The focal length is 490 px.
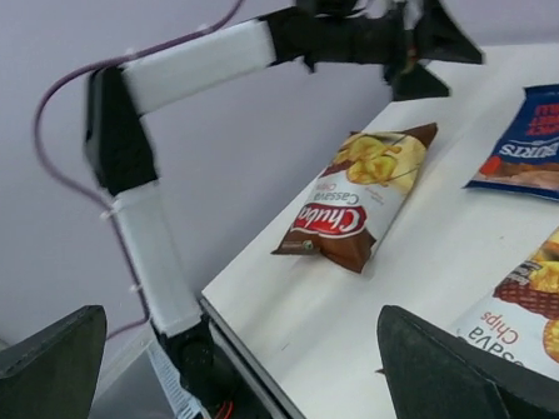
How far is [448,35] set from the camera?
2.037 ft

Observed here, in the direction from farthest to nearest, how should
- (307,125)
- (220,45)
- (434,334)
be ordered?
1. (307,125)
2. (220,45)
3. (434,334)

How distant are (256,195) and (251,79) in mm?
221

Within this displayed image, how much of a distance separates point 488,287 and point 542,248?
109mm

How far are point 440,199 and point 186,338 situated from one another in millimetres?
412

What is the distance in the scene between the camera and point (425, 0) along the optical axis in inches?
24.53

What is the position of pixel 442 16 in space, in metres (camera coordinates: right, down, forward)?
(0.196, -0.233, 0.624)

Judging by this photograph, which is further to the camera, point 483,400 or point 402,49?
point 402,49

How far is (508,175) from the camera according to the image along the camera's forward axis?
659 millimetres

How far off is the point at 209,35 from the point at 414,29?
0.852 feet

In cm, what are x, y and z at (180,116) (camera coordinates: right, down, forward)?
(-17.6, -16.3, 87.3)

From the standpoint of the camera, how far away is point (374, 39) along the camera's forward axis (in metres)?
0.64

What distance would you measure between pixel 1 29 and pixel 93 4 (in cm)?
14.2

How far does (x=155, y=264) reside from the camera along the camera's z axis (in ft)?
1.84

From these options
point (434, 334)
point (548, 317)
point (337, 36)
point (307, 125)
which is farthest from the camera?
point (307, 125)

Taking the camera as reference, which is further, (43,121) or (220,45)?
(43,121)

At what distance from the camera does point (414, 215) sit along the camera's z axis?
737 millimetres

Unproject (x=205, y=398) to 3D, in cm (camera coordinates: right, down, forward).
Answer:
(-10.2, 26.1, 65.5)

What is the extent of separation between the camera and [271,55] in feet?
1.92

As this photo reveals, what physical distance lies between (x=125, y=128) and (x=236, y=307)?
1.366ft

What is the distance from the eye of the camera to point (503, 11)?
2.943ft

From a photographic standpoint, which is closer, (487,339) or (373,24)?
(487,339)

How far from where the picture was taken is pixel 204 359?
62.2 cm
